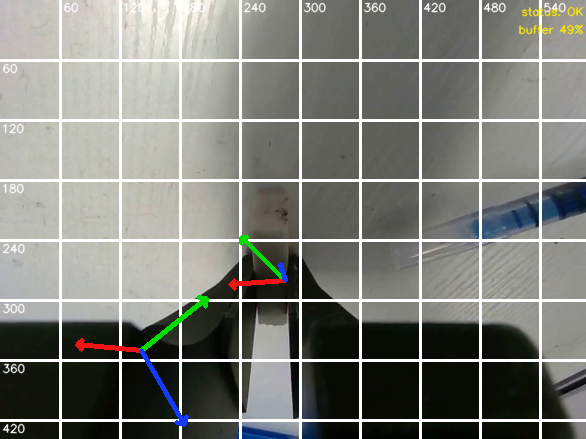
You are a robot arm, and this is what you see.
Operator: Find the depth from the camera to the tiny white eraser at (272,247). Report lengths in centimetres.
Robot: 12.1 centimetres.
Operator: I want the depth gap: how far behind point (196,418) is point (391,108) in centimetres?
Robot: 4.1 centimetres.
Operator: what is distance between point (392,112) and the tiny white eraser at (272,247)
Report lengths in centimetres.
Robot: 5.6 centimetres.
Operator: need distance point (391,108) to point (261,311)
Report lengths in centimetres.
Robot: 9.0 centimetres.
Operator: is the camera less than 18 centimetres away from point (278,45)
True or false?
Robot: True.
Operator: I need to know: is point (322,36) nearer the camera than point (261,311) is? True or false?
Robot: True.
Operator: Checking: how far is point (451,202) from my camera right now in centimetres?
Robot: 12.7 centimetres.
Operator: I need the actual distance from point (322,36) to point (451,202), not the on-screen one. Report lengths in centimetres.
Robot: 7.3 centimetres.
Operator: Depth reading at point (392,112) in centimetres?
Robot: 10.5 centimetres.
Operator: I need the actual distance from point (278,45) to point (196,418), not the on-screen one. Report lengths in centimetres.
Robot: 8.7 centimetres.
